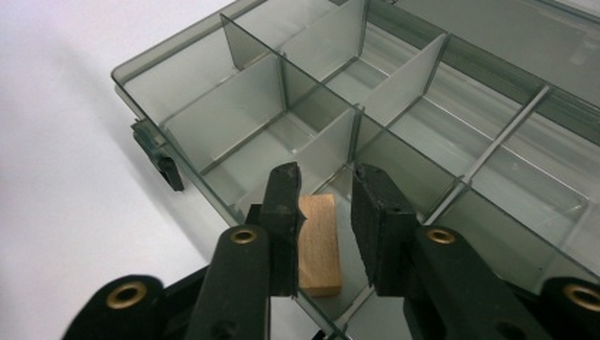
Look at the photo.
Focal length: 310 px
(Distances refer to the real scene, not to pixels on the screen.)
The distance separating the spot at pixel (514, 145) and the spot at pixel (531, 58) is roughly 7.1 cm.
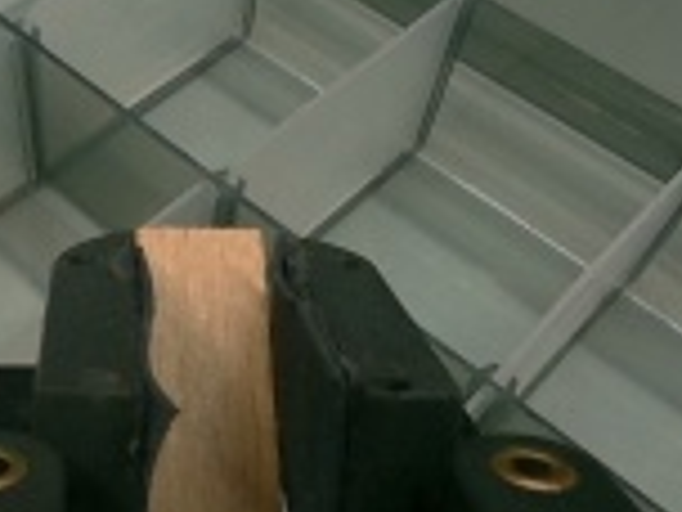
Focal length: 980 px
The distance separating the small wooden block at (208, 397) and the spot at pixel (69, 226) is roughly 10.5 cm.
